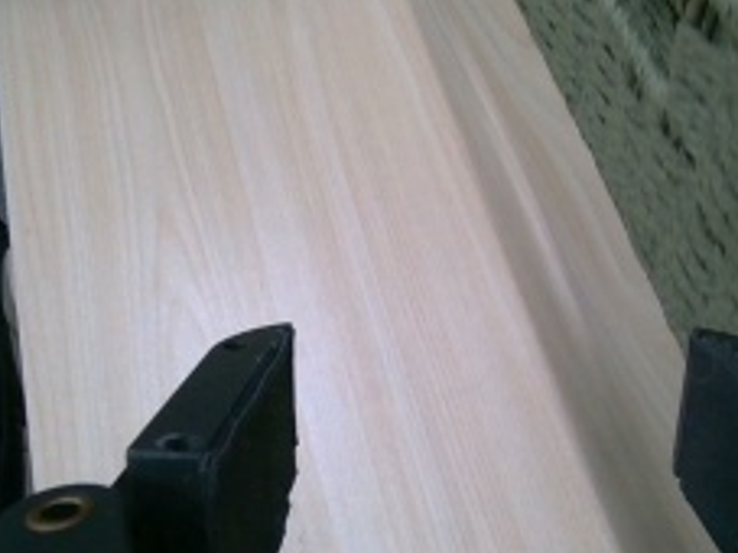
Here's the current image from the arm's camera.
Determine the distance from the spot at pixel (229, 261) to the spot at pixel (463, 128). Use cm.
Approximately 11 cm
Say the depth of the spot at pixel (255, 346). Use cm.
Approximately 9 cm
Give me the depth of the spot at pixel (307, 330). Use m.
Approximately 0.27 m
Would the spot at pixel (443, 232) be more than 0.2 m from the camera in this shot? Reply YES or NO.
YES
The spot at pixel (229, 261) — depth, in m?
Approximately 0.29 m
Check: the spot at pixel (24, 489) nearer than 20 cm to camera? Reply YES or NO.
NO
